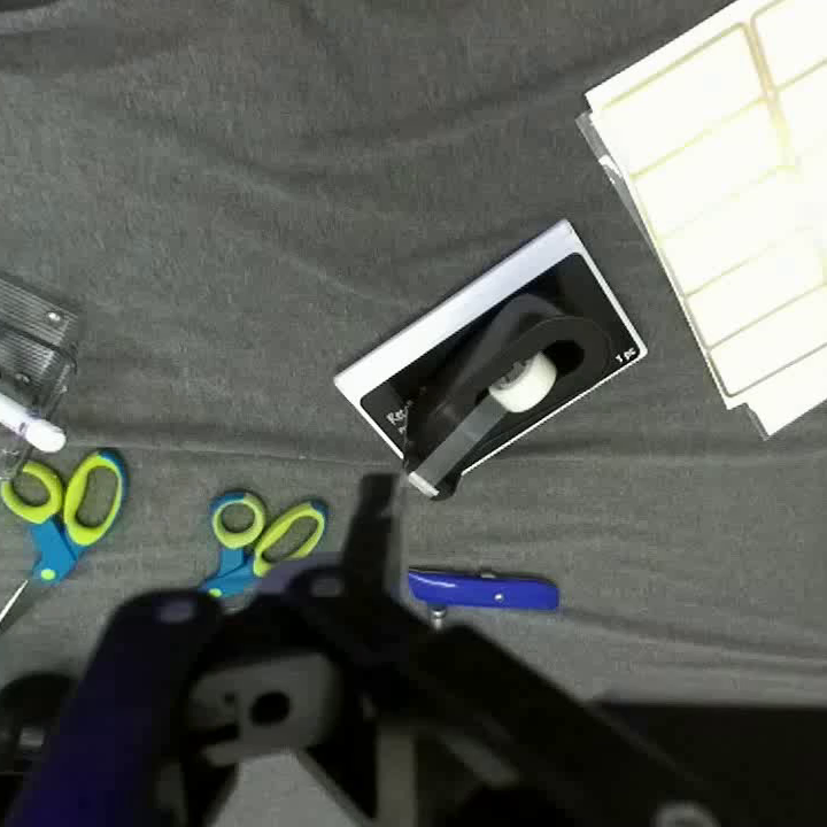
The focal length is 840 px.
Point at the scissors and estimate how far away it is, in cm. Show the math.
Location: (61, 535)
Edge pixels: (1, 484), (71, 570)
Size in pixels = √((71 - 1)² + (570 - 484)²) = 111 px
True size ≈ 8.2 cm
Depth = focal length · true size / size in pixels = 840 · 8.2 / 111 = 62.1 cm
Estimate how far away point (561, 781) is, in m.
0.073
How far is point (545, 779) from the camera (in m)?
0.074
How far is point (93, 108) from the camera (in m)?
0.488
